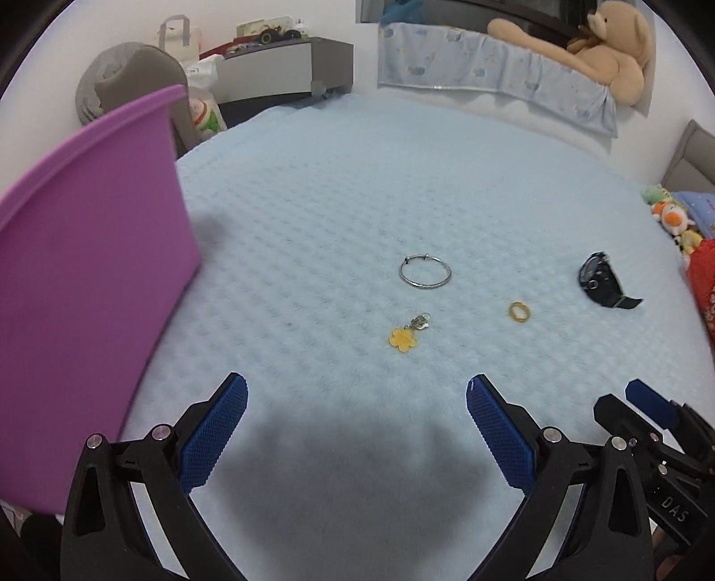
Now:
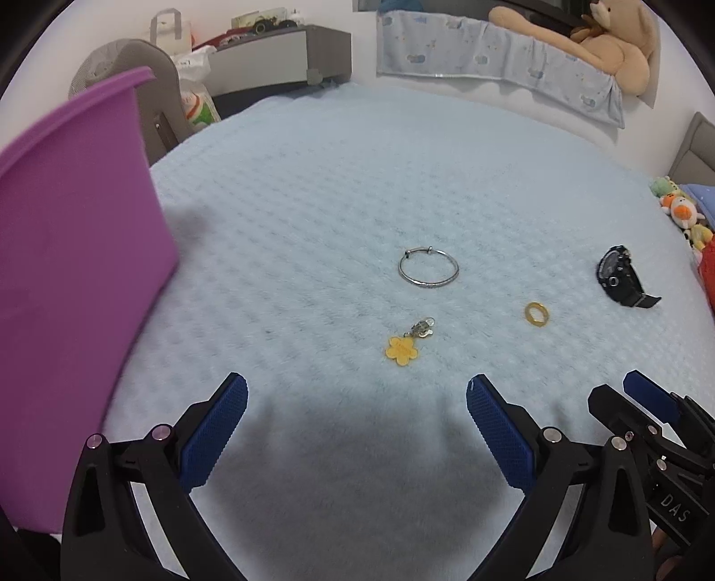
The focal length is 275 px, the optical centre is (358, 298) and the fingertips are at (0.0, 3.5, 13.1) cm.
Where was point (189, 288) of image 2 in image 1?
[213, 287]
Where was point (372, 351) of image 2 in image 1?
[378, 340]
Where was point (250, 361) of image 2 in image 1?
[274, 349]
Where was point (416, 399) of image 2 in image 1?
[414, 380]
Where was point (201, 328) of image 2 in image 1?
[226, 321]
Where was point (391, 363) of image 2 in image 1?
[394, 350]
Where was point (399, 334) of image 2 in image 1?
[400, 326]
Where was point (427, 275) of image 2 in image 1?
[424, 278]
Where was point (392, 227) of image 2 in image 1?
[393, 237]
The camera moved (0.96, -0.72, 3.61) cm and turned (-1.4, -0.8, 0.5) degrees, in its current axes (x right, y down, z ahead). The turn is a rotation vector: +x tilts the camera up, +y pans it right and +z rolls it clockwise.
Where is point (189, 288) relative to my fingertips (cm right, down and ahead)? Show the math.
Match in image 1: (213, 287)
Lens distortion: too large to triangulate
Depth by eye ≈ 20.8 cm
Right of the camera ≈ -14.8 cm
Down from the camera ≈ -0.8 cm
From the fingertips = (right, down, depth) − fingertips = (-14.8, -0.8, 20.8) − (0.0, 3.5, 13.1) = (-14.8, -4.3, 7.7) cm
Between the fingers? no
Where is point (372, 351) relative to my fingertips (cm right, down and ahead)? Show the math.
Match in image 1: (378, 340)
Lens distortion: small
Corrected for the turn = (378, 340) rotated by (1.4, 0.8, -0.5) degrees = (382, 333)
Disparity in y = 333 − 351 = -18 px
Pixels from centre = 333 − 298 = 35 px
Depth = (focal length × move down − pixels from centre × move ahead) / disparity = (275 × (-0.72) − 35 × 3.61) / (-18) = (-198 − 126.35) / (-18) = -324.35 / (-18) = 18.0 cm
Right of the camera ≈ 1.0 cm
Down from the camera ≈ 3.6 cm
From the fingertips = (right, down, depth) − fingertips = (1.0, 3.6, 18.0) − (0.0, 3.5, 13.1) = (1.0, 0.1, 4.9) cm
Between the fingers? no
